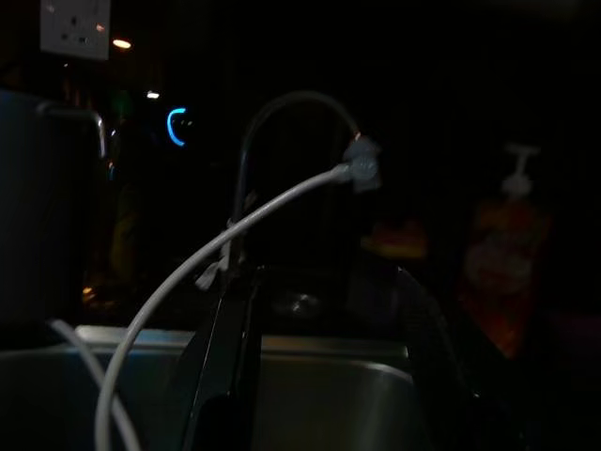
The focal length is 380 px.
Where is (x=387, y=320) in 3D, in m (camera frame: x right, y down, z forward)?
(0.128, 0.148, 0.548)

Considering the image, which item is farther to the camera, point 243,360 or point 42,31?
point 42,31

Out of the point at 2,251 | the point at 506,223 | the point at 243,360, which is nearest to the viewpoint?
the point at 243,360

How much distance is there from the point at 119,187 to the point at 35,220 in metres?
0.095

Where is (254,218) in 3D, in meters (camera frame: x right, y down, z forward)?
(-0.048, -0.001, 0.408)

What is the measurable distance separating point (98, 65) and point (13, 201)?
0.744 feet

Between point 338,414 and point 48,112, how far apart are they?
48.7 centimetres

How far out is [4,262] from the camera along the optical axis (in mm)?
389

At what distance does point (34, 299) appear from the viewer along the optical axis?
41.1cm

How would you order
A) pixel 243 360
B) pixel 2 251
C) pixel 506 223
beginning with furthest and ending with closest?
pixel 506 223 → pixel 2 251 → pixel 243 360

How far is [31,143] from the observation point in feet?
1.254

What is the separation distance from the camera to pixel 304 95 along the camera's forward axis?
45.6 cm

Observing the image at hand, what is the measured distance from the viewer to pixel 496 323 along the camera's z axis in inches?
19.15

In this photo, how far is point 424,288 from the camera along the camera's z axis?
9.0 cm

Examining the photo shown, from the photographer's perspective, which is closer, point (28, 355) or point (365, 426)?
point (28, 355)

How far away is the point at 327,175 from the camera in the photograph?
16.52 inches

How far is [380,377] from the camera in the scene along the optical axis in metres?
0.493

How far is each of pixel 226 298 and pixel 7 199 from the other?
1.340 ft

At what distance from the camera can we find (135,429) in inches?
17.11

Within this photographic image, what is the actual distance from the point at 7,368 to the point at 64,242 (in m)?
0.139

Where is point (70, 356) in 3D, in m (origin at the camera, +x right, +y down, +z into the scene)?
(-0.257, 0.155, 0.423)

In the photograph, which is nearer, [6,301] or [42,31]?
[6,301]

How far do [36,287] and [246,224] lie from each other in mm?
241
